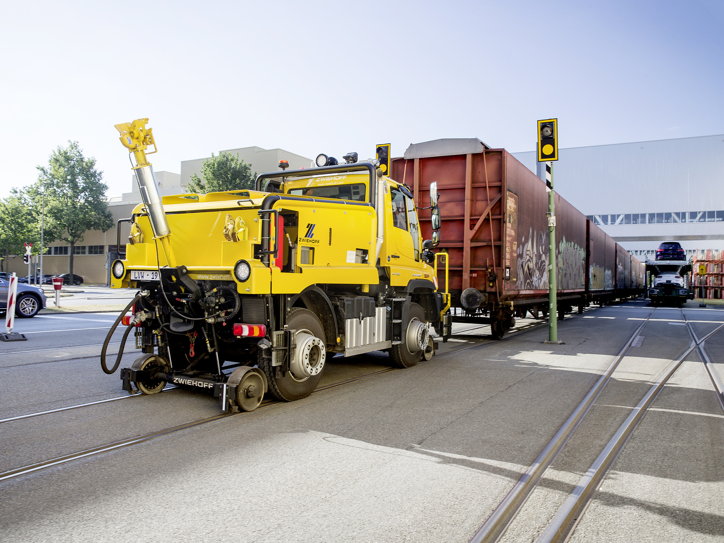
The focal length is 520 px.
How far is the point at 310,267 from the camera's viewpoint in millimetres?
5764

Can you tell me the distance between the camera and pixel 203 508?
3053 millimetres

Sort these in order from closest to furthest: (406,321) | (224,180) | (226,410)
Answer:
(226,410), (406,321), (224,180)

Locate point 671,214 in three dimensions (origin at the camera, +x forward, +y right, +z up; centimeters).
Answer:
(5484, 3258, 602)

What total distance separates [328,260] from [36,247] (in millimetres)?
55158

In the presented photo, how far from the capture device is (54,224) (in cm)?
5059

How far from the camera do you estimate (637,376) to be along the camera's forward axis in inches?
299

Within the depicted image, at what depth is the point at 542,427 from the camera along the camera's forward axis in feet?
16.0

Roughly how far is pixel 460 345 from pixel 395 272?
152 inches

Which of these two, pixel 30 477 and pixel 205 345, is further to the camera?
pixel 205 345

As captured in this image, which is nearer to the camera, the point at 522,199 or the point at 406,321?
the point at 406,321

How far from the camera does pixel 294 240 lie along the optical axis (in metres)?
5.67

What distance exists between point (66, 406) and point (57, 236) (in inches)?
2146

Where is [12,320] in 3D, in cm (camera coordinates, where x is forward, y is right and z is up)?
(1033, -703, -98)

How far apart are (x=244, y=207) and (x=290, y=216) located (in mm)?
600

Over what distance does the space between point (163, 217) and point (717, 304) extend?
137 feet

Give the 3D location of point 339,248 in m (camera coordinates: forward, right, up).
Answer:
(6.34, -0.28, 0.28)

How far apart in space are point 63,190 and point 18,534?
5749 centimetres

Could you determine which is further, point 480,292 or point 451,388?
point 480,292

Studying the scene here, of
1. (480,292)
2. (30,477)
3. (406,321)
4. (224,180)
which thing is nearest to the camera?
(30,477)

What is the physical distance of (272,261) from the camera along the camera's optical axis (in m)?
5.09

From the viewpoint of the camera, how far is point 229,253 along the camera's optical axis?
202 inches

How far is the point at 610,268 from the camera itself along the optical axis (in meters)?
29.9
